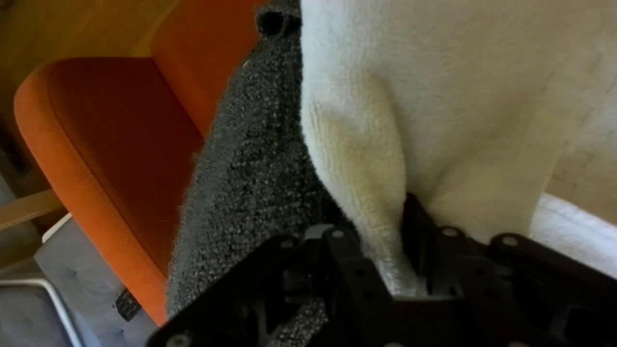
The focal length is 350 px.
The towel at (462, 105) — depth?
(1) 0.8in (2) 5.9in (3) 3.1in (4) 1.6in

(2)

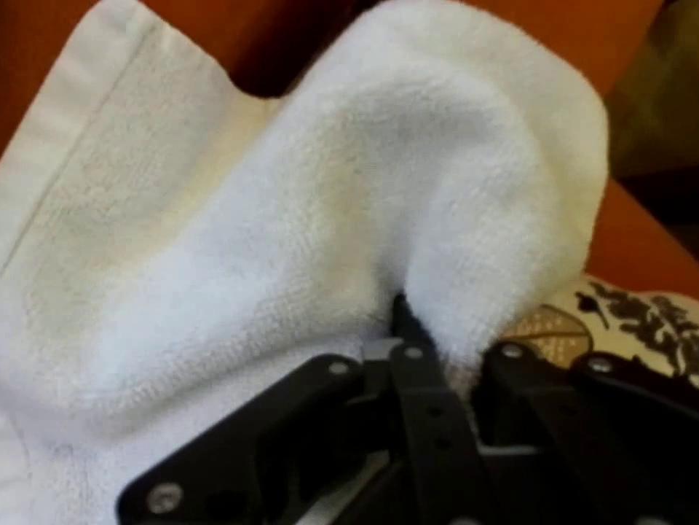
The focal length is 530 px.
The towel at (278, 241) — depth?
(1) 5.3in (2) 3.7in

(1)

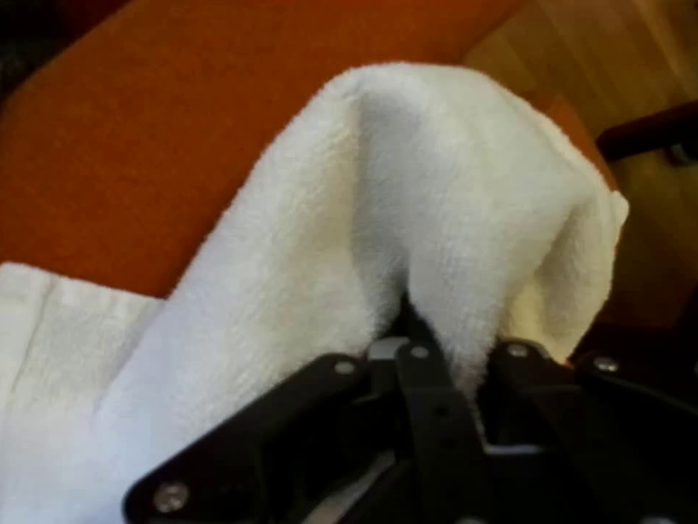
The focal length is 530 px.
The soft white towel at (283, 291) — depth?
(1) 5.4in (2) 8.2in

(1)

